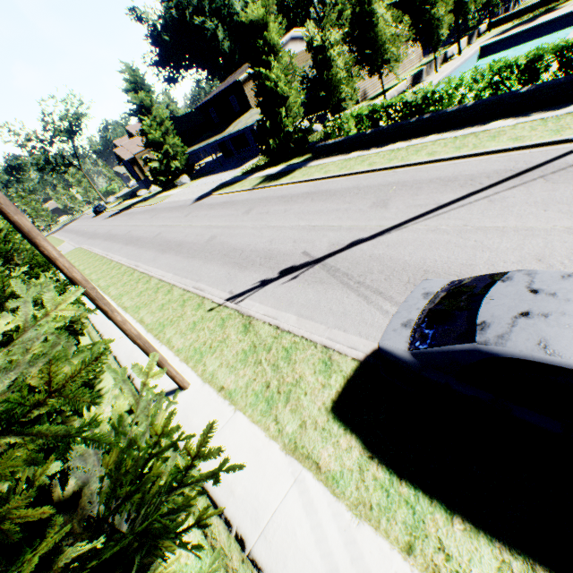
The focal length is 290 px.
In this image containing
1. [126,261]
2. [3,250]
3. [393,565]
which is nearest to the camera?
[393,565]

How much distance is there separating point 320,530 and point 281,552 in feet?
1.78

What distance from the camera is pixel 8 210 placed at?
4082 millimetres

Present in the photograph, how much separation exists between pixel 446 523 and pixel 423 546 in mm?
338

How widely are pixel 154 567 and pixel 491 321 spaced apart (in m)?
3.73

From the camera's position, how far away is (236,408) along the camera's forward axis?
5414mm

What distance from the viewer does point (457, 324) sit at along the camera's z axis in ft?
10.7

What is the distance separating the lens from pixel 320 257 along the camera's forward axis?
870cm

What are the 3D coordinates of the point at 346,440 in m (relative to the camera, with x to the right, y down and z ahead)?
(0.87, 2.23, 4.14)

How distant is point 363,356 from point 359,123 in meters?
15.1

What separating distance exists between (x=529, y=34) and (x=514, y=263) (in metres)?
32.5

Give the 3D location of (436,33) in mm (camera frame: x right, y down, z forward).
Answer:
(11974, -20194, 22875)

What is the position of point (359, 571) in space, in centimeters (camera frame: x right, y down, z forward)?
(78, 305, 306)

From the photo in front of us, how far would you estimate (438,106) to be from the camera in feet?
42.6

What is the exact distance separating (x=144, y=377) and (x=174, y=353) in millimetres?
5158

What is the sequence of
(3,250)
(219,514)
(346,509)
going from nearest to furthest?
(346,509) → (219,514) → (3,250)

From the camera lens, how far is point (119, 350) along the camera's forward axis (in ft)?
29.9

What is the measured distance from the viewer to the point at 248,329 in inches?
283

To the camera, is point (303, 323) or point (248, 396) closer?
point (248, 396)

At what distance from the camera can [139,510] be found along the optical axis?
2543mm

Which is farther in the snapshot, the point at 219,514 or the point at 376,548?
the point at 219,514

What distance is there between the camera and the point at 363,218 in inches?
375

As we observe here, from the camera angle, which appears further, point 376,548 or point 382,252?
point 382,252
